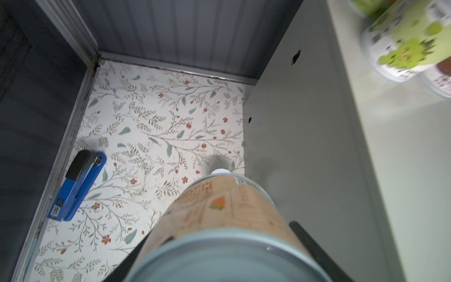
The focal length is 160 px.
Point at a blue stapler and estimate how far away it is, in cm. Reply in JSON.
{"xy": [78, 186], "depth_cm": 35.2}
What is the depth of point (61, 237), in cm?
34.5
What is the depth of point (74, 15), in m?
0.413
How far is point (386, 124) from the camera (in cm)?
15.5
